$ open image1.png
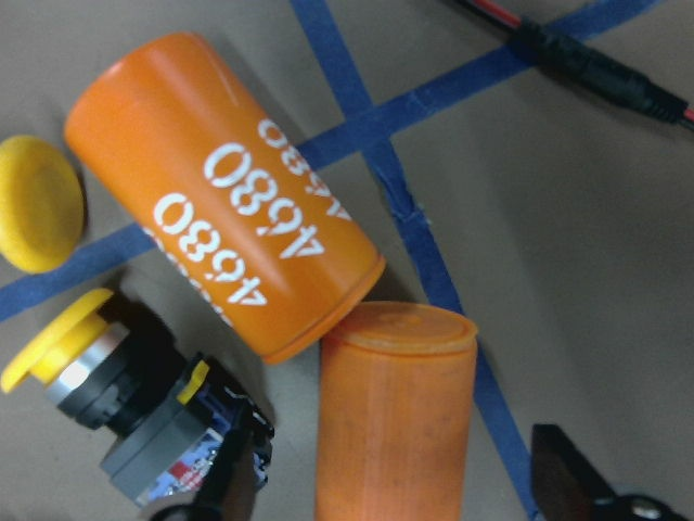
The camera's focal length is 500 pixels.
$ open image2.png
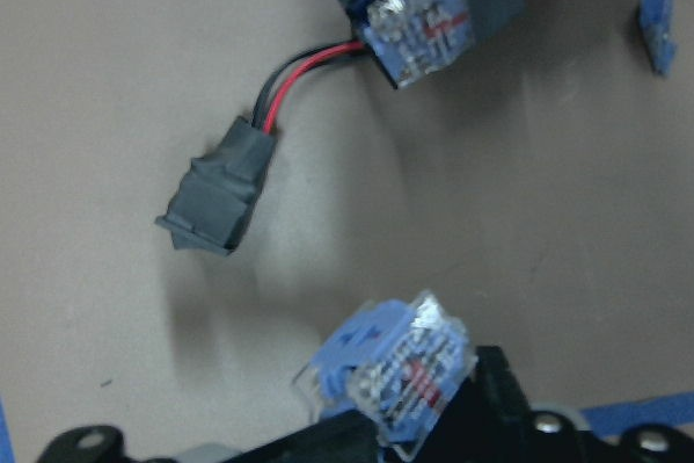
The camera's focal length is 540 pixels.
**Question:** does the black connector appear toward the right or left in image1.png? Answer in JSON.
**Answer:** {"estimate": "right"}

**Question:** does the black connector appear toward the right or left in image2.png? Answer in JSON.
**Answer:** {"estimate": "left"}

